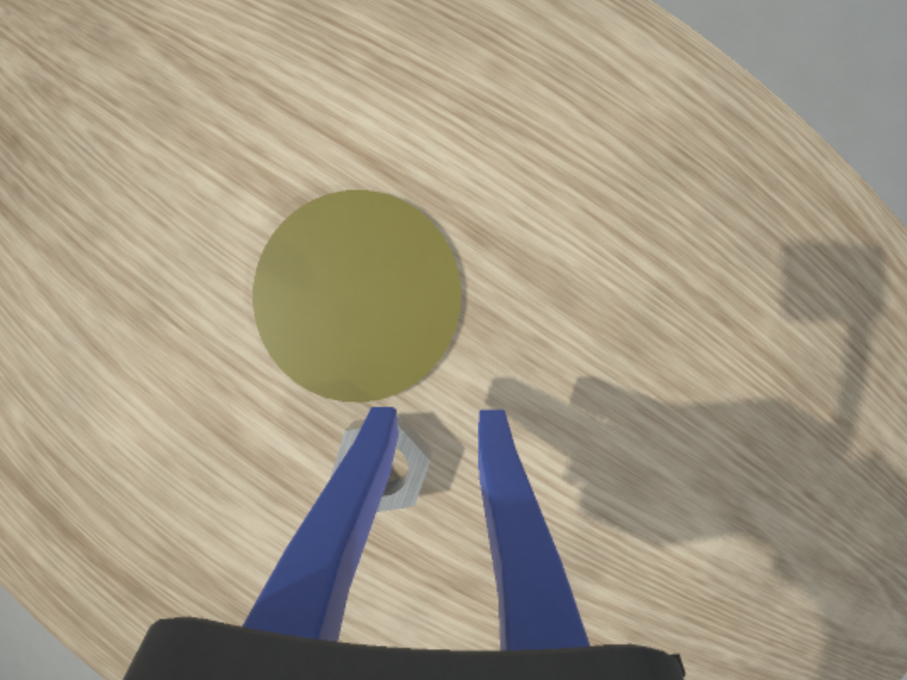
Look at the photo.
Operator: To aim straight at the nut, how far up or down in the gripper's frame should the gripper travel? (in cm) Digits only. Positive means up.
Robot: -4
Operator: need to line the fingers up with point x=663, y=299, which way, left or right?
Robot: right
Operator: Before grasping the coaster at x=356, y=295, does the gripper need to go left?
Robot: yes
Operator: alignment move for point x=43, y=236? (in cm) Digits only. Positive means right and up.
Robot: [-23, 6]
Operator: How far sideways, vertically and forward or back is point x=711, y=143 from the tool tip? (in cm) Digits only. Count right and up and forward as positive.
Robot: [14, 9, 11]
